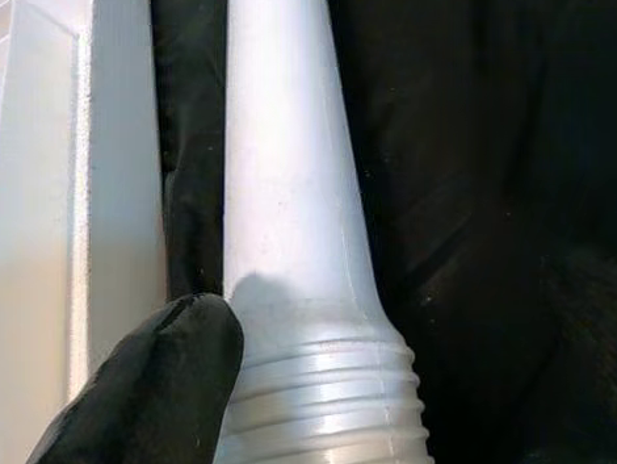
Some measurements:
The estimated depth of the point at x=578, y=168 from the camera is 11.0cm.
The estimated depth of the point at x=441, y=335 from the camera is 11.4cm.
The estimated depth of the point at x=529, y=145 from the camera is 11.9cm.
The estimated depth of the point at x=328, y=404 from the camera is 9.4cm.
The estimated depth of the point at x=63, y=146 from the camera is 18.1cm.
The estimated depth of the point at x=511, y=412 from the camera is 9.9cm.
